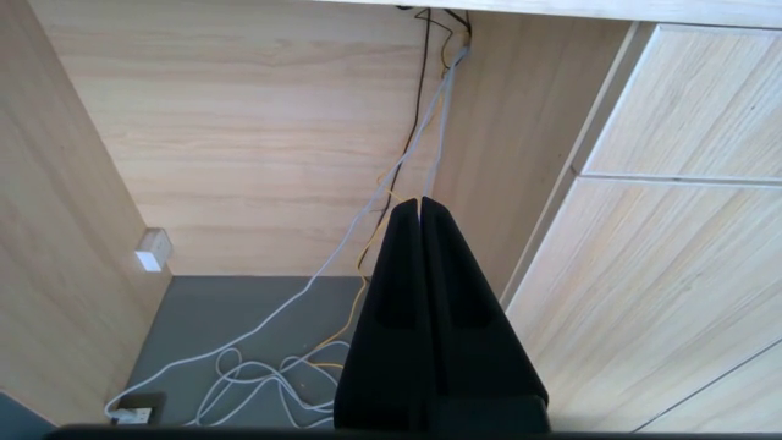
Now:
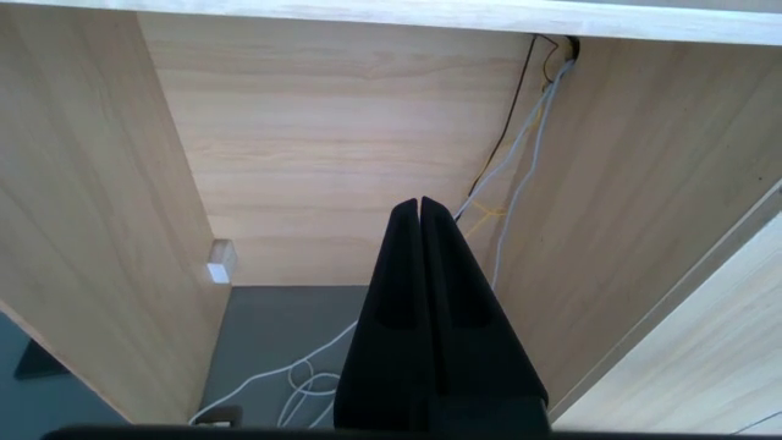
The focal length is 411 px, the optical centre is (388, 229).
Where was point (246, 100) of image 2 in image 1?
[153, 88]
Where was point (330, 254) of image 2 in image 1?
[265, 245]
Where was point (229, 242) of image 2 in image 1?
[161, 231]
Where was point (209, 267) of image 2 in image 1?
[138, 255]
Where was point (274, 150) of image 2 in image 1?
[190, 139]
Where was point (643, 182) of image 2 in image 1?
[501, 164]
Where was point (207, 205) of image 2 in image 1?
[134, 194]
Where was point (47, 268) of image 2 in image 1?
out of view
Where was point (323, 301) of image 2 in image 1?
[261, 291]
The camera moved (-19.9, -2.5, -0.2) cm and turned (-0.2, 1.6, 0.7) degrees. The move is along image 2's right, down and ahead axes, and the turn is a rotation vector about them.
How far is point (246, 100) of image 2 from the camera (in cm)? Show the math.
Same point in image 1: (153, 88)
Lens distortion: small
Corrected for the turn = (153, 88) rotated by (0.2, -1.6, -0.7) degrees = (135, 87)
Shift in x = 135 - 246 = -111 px
Pixels from centre = 135 - 388 = -253 px
Depth = (focal length * move right - pixels from centre * move ahead) / shift = (411 * (-19.9) - (-253) * (-0.2)) / (-111) = (-8178.9 - 50.6) / (-111) = -8229.5 / (-111) = 74.1 cm
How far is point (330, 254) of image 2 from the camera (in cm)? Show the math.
Same point in image 1: (265, 245)
Lens distortion: small
Corrected for the turn = (265, 245) rotated by (0.2, -1.6, -0.7) degrees = (253, 245)
Shift in x = 253 - 330 = -77 px
Pixels from centre = 253 - 388 = -135 px
Depth = (focal length * move right - pixels from centre * move ahead) / shift = (411 * (-19.9) - (-135) * (-0.2)) / (-77) = (-8178.9 - 27) / (-77) = -8205.9 / (-77) = 106.6 cm
